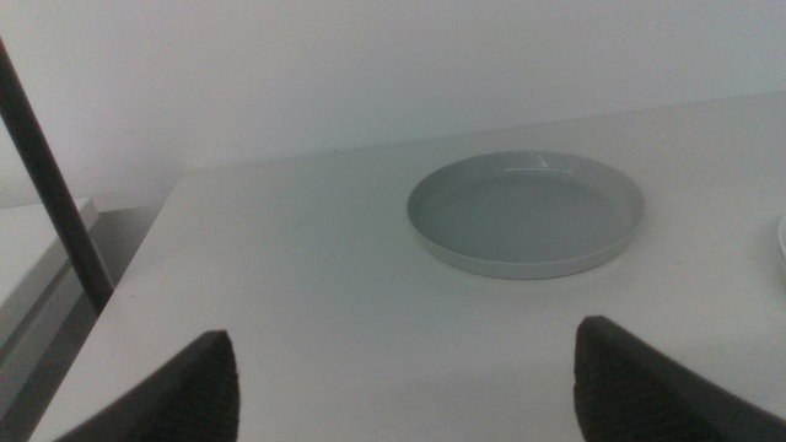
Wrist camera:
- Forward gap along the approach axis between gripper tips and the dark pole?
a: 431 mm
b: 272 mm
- b: 272 mm
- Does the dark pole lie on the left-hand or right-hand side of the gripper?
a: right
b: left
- b: left
